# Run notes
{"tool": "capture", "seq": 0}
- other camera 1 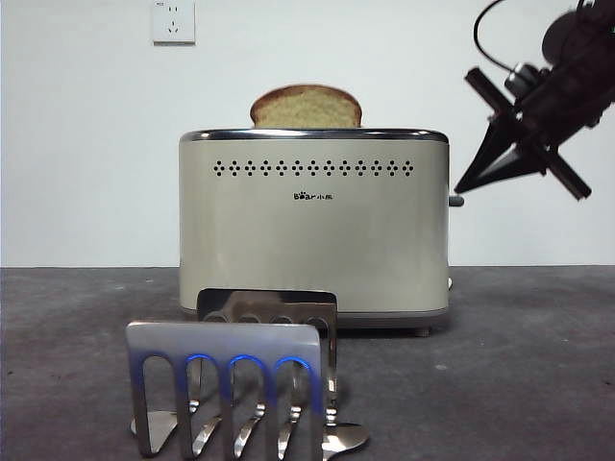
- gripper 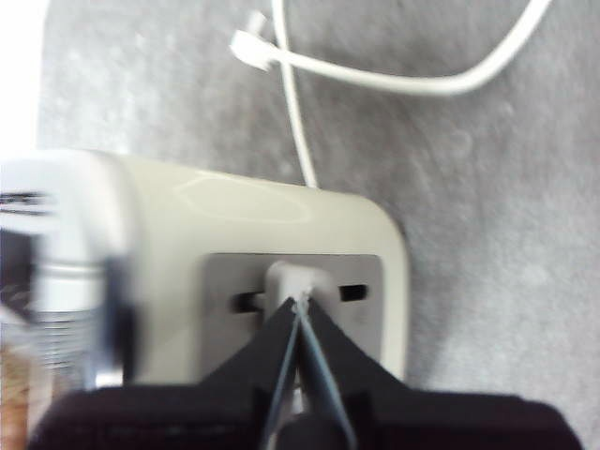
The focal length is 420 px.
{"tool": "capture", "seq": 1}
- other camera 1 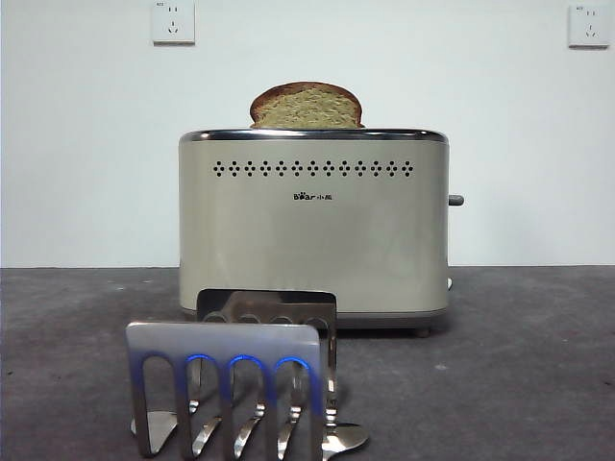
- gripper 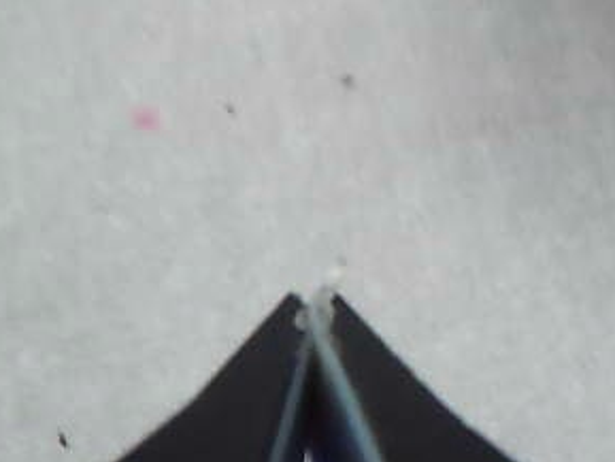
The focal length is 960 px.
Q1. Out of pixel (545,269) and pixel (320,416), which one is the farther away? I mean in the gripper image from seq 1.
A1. Farther: pixel (545,269)

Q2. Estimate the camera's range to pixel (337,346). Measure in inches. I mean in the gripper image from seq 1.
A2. 4.5 in from the camera.

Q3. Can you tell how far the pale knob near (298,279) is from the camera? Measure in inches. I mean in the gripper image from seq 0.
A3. Around 5.7 in.

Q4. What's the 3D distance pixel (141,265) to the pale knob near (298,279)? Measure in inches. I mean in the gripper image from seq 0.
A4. Approximately 2.0 in.

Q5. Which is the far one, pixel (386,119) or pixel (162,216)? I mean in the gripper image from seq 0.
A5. Pixel (386,119) is further.

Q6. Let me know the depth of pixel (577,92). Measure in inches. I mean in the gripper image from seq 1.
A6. About 16.1 in.

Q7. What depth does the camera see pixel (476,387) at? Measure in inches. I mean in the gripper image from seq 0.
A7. That's 8.8 in.

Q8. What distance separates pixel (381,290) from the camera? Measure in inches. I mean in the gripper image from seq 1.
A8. It's about 15.5 in away.

